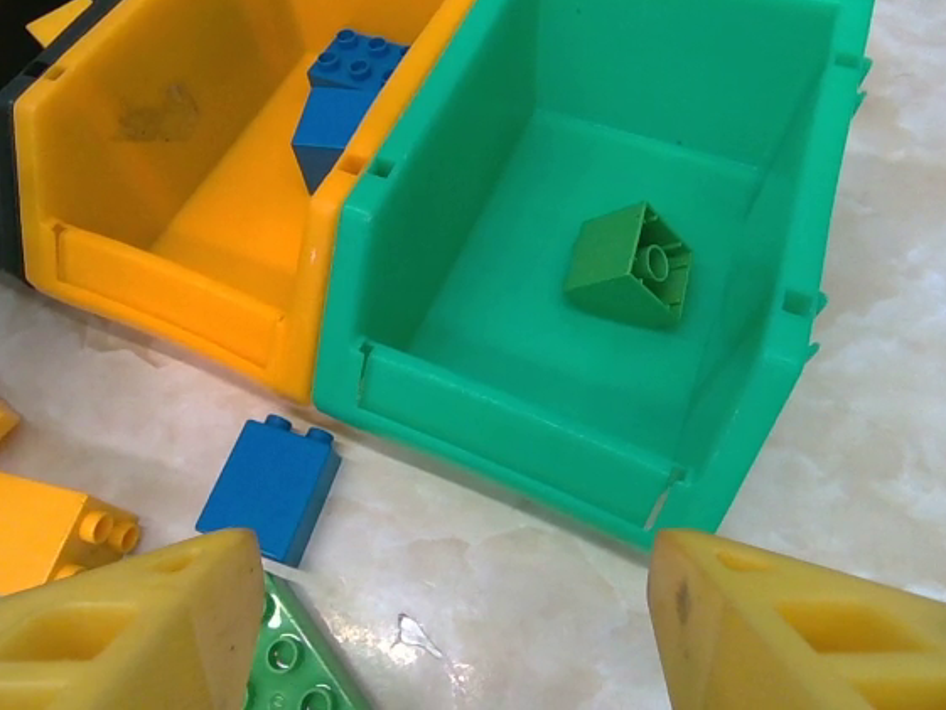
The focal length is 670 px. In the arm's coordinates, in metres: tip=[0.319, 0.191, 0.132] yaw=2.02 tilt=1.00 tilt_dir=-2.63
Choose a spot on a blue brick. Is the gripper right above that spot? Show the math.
Blue brick: pixel (277, 474)
Where the gripper would land: (495, 643)
Offset right in the image ≈ -0.067 m
Offset up in the image ≈ 0.048 m
Image right, in the arm's axes = (cos(yaw), sin(yaw)) = (cos(2.02), sin(2.02)) = (-0.434, 0.901)
Image up, in the arm's axes = (-sin(yaw), cos(yaw)) = (-0.901, -0.434)
Move = offset right · image right + offset up · image up = -0.067 · (-0.434, 0.901) + 0.048 · (-0.901, -0.434) = (-0.014, -0.081) m
New position = tip + move = (0.319, 0.191) + (-0.014, -0.081) = (0.305, 0.110) m
Length of the move = √((-0.014)² + (-0.081)²) = 0.082 m
Lined up (within 0.02 m)? 0.082 ≥ 0.02, so no
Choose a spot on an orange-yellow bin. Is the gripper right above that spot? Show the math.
Orange-yellow bin: pixel (172, 221)
Where the gripper would land: (495, 643)
Offset right in the image ≈ -0.129 m
Offset up in the image ≈ 0.161 m
Image right, in the arm's axes = (cos(yaw), sin(yaw)) = (cos(2.02), sin(2.02)) = (-0.434, 0.901)
Image up, in the arm's axes = (-sin(yaw), cos(yaw)) = (-0.901, -0.434)
Move = offset right · image right + offset up · image up = -0.129 · (-0.434, 0.901) + 0.161 · (-0.901, -0.434) = (-0.089, -0.186) m
New position = tip + move = (0.319, 0.191) + (-0.089, -0.186) = (0.230, 0.005) m
Length of the move = √((-0.089)² + (-0.186)²) = 0.206 m
Lined up (within 0.02 m)? 0.206 ≥ 0.02, so no
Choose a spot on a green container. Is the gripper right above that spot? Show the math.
Green container: pixel (614, 76)
Where the gripper would land: (495, 643)
Offset right in the image ≈ 0.057 m
Offset up in the image ≈ 0.199 m
Image right, in the arm's axes = (cos(yaw), sin(yaw)) = (cos(2.02), sin(2.02)) = (-0.434, 0.901)
Image up, in the arm's axes = (-sin(yaw), cos(yaw)) = (-0.901, -0.434)
Move = offset right · image right + offset up · image up = 0.057 · (-0.434, 0.901) + 0.199 · (-0.901, -0.434) = (-0.204, -0.035) m
New position = tip + move = (0.319, 0.191) + (-0.204, -0.035) = (0.115, 0.156) m
Length of the move = √((-0.204)² + (-0.035)²) = 0.207 m
Lined up (within 0.02 m)? 0.207 ≥ 0.02, so no
